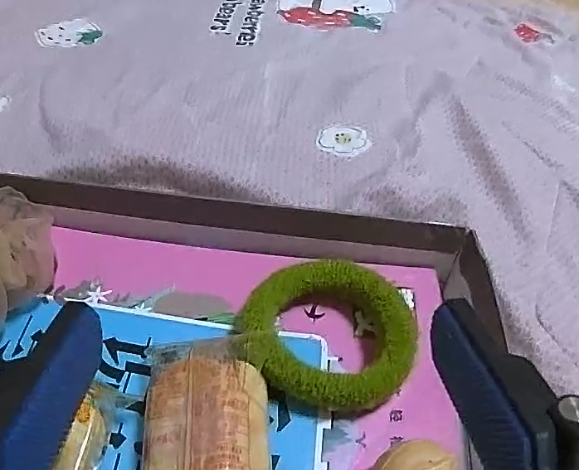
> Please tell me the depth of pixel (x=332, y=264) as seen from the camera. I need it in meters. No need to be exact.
0.24m
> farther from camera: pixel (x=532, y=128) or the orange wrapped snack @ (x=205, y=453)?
Pixel (x=532, y=128)
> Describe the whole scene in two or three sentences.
A shallow dark-edged box with a pink and blue printed base sits on a pale pinkish cloth decorated with strawberries and flowers. Inside it are a fuzzy green ring, clear-wrapped snack-like items, a round tan object and a bunch of sheer beige material. Two dark gripper fingers reach in from the lower left and right.
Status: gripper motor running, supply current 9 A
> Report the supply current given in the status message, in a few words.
9 A
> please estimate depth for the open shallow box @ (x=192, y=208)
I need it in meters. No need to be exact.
0.26m
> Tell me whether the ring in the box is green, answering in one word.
Yes
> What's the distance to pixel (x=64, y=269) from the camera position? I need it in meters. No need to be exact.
0.25m
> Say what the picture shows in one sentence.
A robot gripper's view of a shallow box holding a fuzzy green ring and several other items, resting on a patterned cloth.
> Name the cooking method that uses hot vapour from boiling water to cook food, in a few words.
Steaming
